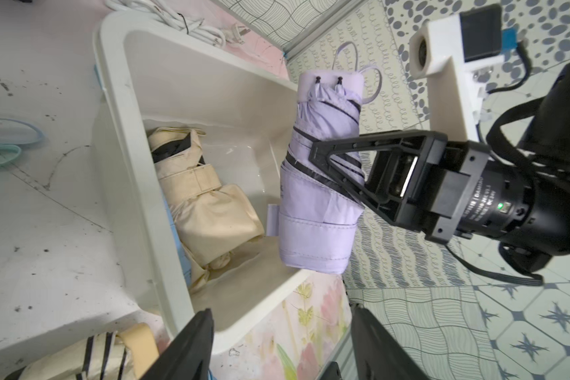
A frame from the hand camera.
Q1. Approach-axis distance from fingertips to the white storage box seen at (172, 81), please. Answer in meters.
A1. 0.164 m

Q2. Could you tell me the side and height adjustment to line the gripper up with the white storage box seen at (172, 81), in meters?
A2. left 0.100 m, up 0.082 m

